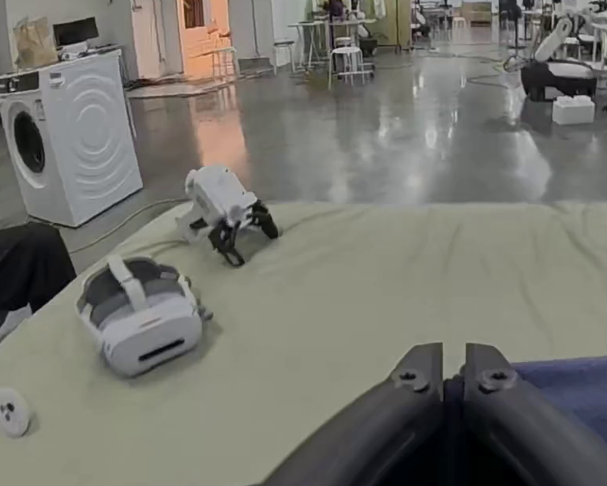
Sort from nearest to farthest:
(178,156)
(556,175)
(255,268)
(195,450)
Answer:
(195,450)
(255,268)
(556,175)
(178,156)

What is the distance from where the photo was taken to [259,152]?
3.249 m

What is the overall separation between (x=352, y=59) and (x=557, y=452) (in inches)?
218.06

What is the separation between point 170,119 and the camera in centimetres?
462.8

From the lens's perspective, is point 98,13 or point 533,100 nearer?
point 533,100

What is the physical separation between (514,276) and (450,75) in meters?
4.827

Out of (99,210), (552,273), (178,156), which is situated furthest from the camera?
(178,156)

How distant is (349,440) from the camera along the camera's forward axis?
3.09 inches

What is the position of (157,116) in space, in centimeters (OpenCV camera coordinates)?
(-172.8, -133.6, 492.8)

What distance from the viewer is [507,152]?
2574 millimetres

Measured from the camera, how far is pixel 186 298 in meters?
0.727

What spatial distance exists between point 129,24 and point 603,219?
24.219 ft

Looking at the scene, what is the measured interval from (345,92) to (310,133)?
4.864 ft

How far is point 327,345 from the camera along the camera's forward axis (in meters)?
0.661

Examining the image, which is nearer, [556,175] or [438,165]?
[556,175]

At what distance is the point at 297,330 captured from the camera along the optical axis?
2.310ft

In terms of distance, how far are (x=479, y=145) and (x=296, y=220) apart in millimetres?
2143

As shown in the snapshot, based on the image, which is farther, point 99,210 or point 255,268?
point 99,210

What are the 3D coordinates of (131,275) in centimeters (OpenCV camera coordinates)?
(-29.0, 6.1, 73.6)

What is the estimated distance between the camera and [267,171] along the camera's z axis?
289.6 centimetres

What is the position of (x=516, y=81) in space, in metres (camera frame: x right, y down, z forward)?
(2.321, -1.790, 4.324)

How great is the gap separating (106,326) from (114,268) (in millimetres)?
149

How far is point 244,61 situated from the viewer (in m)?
6.654
